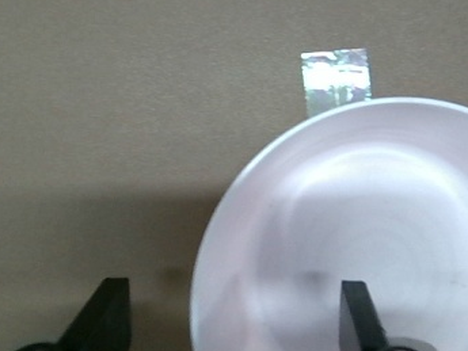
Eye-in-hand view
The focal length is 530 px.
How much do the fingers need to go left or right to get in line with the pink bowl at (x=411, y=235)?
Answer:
Right 0.061m.
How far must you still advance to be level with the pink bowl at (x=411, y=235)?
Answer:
0.023m.
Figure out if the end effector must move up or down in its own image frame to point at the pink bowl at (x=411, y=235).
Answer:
Up.
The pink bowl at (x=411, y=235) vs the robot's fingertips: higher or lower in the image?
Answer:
Higher.
